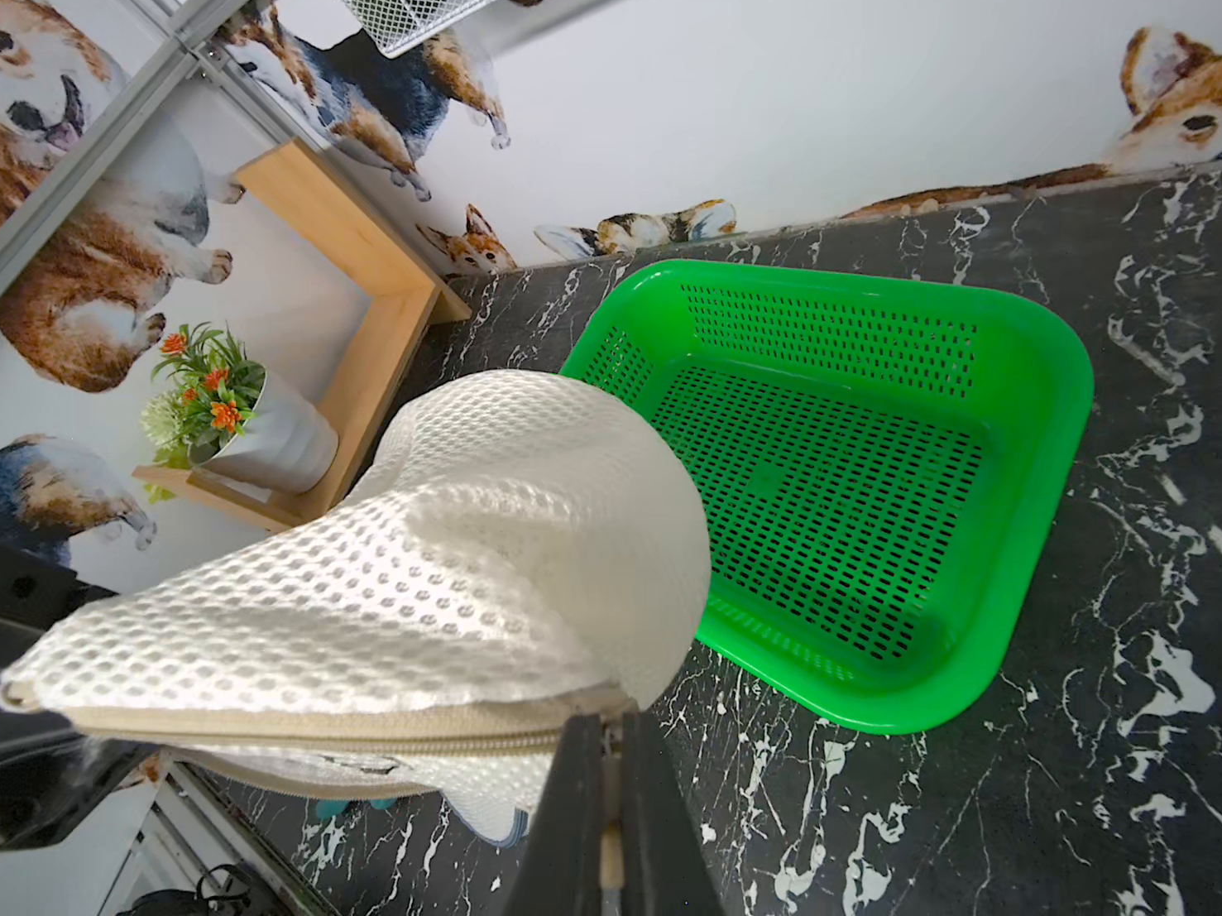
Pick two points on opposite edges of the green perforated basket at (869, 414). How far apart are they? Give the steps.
Real span ≈ 26.8 cm
Edges: (731, 659), (866, 277)
Span in the image = √((866 − 731)² + (659 − 277)²) = 405 px
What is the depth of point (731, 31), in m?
0.485
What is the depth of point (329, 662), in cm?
10.7
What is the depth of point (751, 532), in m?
0.467
